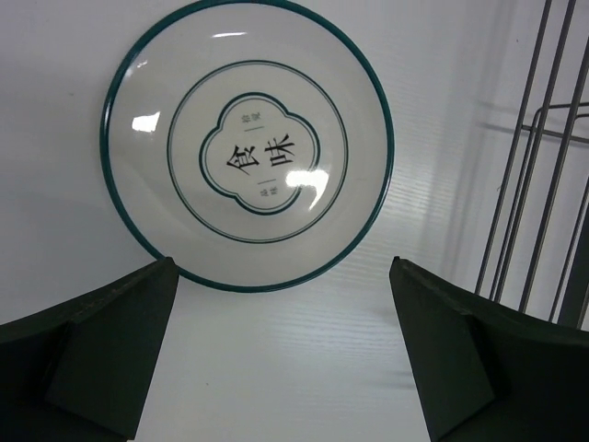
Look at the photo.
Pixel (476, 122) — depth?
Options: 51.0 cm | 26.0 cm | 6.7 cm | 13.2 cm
26.0 cm
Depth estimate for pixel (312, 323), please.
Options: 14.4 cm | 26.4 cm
26.4 cm
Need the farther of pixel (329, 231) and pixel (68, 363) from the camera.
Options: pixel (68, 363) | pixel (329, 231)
pixel (329, 231)
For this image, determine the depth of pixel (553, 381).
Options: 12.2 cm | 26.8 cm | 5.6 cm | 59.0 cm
5.6 cm
